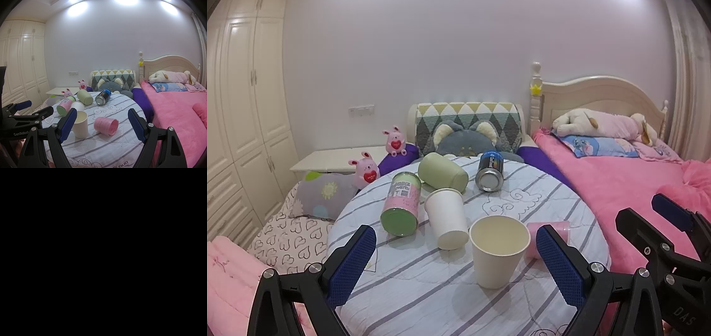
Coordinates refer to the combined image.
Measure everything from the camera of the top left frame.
Prompt: If you measured straight from the pink cup located at (106,126) to the spot at (145,68) with a ruler, what would you get?
Response: About 1.230 meters.

Prompt: If you measured straight from the spot at (100,22) to the spot at (96,112) with a ruler, what would you get?
Response: About 1.445 meters.

Prompt: If you measured straight from the spot at (66,131) to the spot at (127,52) with a ruler, what would you get?
Response: About 1.329 meters.

Prompt: If you measured straight from the spot at (59,106) to the spot at (134,73) with a ruler, what would you get?
Response: About 1.145 meters.

Prompt: The pink cup located at (106,126) or the spot at (66,131): which one is farther away from the camera?
Response: The pink cup located at (106,126) is the more distant one.

